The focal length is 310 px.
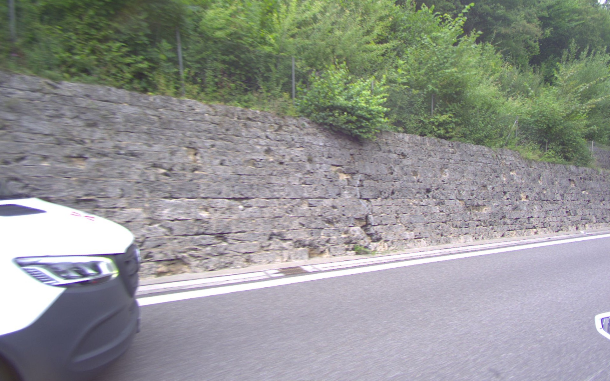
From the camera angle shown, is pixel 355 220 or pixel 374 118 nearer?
pixel 355 220

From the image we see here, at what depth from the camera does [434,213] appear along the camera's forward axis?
9.02m

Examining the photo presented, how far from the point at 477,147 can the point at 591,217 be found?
848 centimetres

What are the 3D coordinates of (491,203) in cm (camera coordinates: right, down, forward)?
(628, 33, 1065)

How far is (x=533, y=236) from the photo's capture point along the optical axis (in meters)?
10.6

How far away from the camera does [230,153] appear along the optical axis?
624cm

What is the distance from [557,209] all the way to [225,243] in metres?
13.9

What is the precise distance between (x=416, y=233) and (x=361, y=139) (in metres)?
2.84

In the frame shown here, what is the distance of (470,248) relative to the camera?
8.29 meters

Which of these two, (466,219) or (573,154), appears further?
(573,154)

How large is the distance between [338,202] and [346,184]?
0.48 meters

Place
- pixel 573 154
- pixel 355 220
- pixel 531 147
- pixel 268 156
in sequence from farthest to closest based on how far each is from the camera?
pixel 573 154 > pixel 531 147 > pixel 355 220 > pixel 268 156

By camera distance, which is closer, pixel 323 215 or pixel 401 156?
pixel 323 215

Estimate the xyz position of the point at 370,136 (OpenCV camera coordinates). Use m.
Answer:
(1.67, -1.44, 8.29)

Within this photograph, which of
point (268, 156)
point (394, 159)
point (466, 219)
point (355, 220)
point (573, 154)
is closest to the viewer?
point (268, 156)

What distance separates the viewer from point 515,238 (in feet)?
33.1

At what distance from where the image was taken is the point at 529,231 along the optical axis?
37.5 feet

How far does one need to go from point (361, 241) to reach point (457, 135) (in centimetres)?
650

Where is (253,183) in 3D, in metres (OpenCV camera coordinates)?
(-1.09, -0.19, 6.39)

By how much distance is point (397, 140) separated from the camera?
8926 mm

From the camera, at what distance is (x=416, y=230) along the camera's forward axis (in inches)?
332

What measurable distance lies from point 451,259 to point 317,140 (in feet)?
13.1

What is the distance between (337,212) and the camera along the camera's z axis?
7.25m
